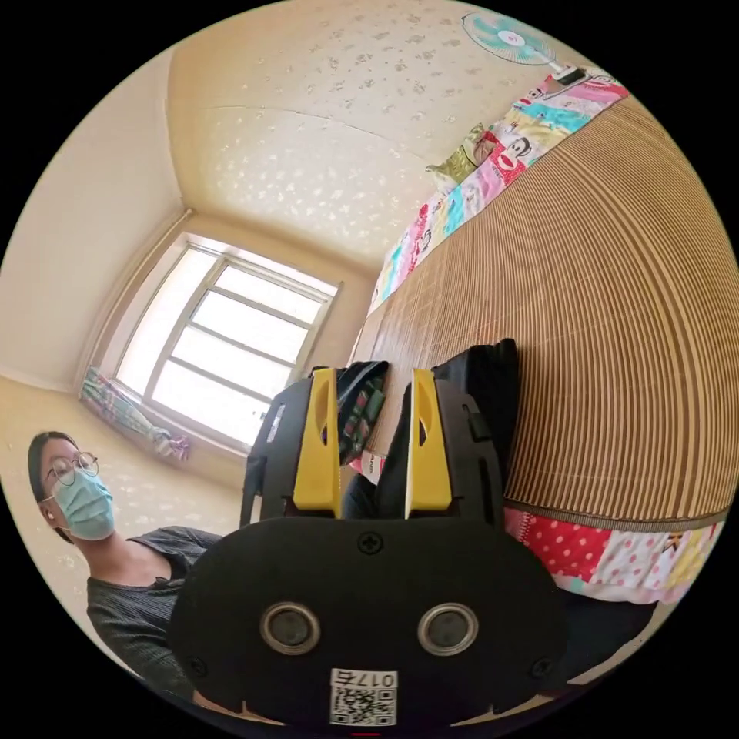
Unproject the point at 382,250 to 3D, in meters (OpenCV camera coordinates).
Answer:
(0.139, -1.113, 1.731)

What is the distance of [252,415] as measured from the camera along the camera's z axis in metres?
1.77

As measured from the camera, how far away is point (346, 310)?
6.409ft

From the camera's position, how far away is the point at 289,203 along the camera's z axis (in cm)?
145.2

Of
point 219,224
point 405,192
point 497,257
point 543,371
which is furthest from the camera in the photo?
point 219,224

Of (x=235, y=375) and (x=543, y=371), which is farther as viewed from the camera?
(x=235, y=375)

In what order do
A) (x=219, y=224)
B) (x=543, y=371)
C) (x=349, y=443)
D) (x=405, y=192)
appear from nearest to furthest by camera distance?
1. (x=543, y=371)
2. (x=349, y=443)
3. (x=405, y=192)
4. (x=219, y=224)

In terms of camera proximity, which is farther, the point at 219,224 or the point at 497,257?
the point at 219,224

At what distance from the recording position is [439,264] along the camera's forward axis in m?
0.70

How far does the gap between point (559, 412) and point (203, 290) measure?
103.98 inches

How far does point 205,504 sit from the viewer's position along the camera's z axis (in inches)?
43.44

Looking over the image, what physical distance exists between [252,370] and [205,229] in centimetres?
166.6

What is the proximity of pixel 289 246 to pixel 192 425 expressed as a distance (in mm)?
1918

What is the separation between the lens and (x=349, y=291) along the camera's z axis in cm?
198.9

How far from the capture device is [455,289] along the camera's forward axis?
1.830ft

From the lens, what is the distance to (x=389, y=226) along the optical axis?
1.47m

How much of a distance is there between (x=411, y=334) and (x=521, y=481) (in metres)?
0.57

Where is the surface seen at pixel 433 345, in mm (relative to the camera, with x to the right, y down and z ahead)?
(180, -84, 561)

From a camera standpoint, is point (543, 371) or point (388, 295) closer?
point (543, 371)

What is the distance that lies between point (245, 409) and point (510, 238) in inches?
81.71

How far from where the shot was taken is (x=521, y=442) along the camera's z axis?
0.25 metres

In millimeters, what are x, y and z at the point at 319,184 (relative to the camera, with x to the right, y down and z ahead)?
(-360, -1458, 1241)

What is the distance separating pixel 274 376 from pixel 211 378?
1.990 ft
